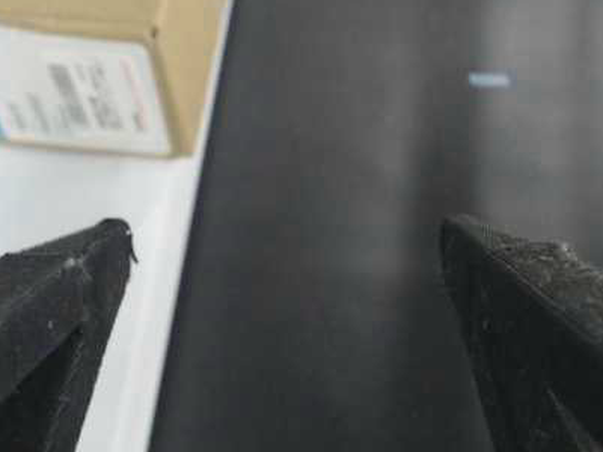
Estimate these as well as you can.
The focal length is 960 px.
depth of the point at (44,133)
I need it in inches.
13.9
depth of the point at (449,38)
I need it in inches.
16.3
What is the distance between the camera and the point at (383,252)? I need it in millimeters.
363
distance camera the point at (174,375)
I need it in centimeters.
33.8
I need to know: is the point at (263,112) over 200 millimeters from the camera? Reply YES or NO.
YES
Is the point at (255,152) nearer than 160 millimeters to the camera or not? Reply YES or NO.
NO
